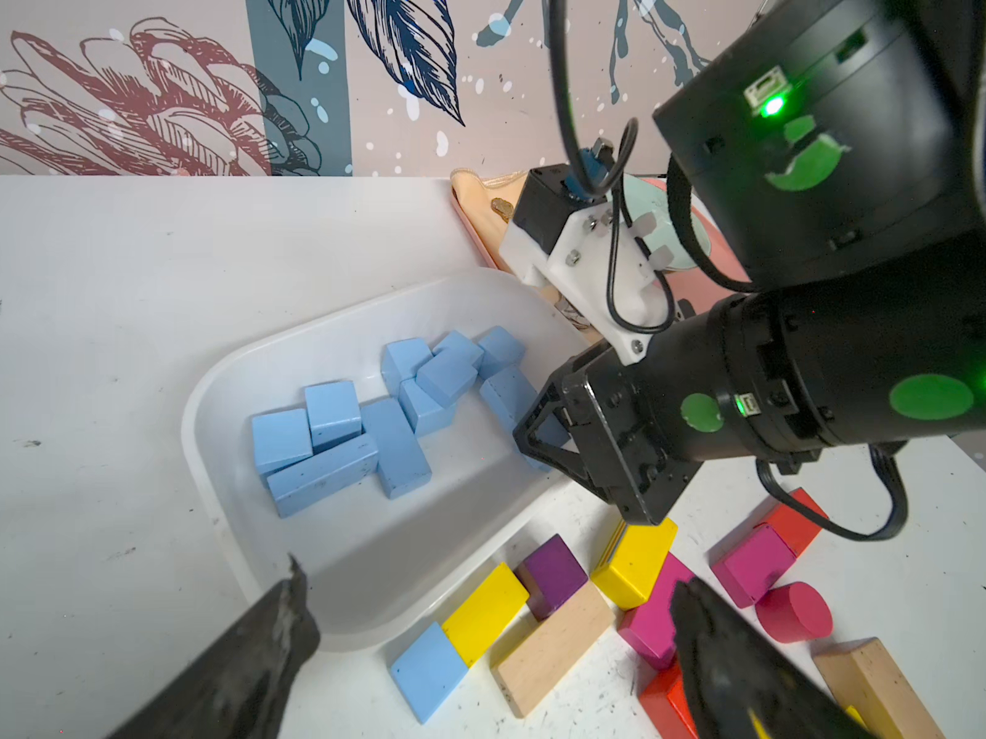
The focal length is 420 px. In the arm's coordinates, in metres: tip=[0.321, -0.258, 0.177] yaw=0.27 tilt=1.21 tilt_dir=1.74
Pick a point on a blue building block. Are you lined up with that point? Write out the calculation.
Blue building block: at (429, 670)
Going straight down, the gripper lands at: (405, 681)
Offset right in the image ≈ 0.011 m
Offset up in the image ≈ 0.004 m
Image right, in the arm's axes = (cos(yaw), sin(yaw)) = (cos(0.27), sin(0.27)) = (0.964, 0.267)
Image up, in the arm's axes = (-sin(yaw), cos(yaw)) = (-0.267, 0.964)
Move = offset right · image right + offset up · image up = 0.011 · (0.964, 0.267) + 0.004 · (-0.267, 0.964) = (0.010, 0.007) m
Target = tip + move = (0.321, -0.258) + (0.010, 0.007) = (0.331, -0.251) m
Length of the move = √(0.010² + 0.007²) = 0.012 m
Lined up (within 0.02 m)? 0.012 < 0.02, so yes
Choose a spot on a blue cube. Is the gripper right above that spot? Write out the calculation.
Blue cube: at (331, 401)
Going straight down, the gripper lands at: (405, 681)
Offset right in the image ≈ -0.067 m
Offset up in the image ≈ 0.133 m
Image right, in the arm's axes = (cos(yaw), sin(yaw)) = (cos(0.27), sin(0.27)) = (0.964, 0.267)
Image up, in the arm's axes = (-sin(yaw), cos(yaw)) = (-0.267, 0.964)
Move = offset right · image right + offset up · image up = -0.067 · (0.964, 0.267) + 0.133 · (-0.267, 0.964) = (-0.100, 0.110) m
Target = tip + move = (0.321, -0.258) + (-0.100, 0.110) = (0.221, -0.148) m
Length of the move = √((-0.100)² + 0.110²) = 0.149 m
Lined up (within 0.02 m)? 0.149 ≥ 0.02, so no
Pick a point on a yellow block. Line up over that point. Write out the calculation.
Yellow block: at (483, 617)
Going straight down, the gripper lands at: (405, 681)
Offset right in the image ≈ 0.039 m
Offset up in the image ≈ 0.029 m
Image right, in the arm's axes = (cos(yaw), sin(yaw)) = (cos(0.27), sin(0.27)) = (0.964, 0.267)
Image up, in the arm's axes = (-sin(yaw), cos(yaw)) = (-0.267, 0.964)
Move = offset right · image right + offset up · image up = 0.039 · (0.964, 0.267) + 0.029 · (-0.267, 0.964) = (0.030, 0.038) m
Target = tip + move = (0.321, -0.258) + (0.030, 0.038) = (0.351, -0.220) m
Length of the move = √(0.030² + 0.038²) = 0.048 m
Lined up to begin with (within 0.02 m)? 0.048 ≥ 0.02, so no
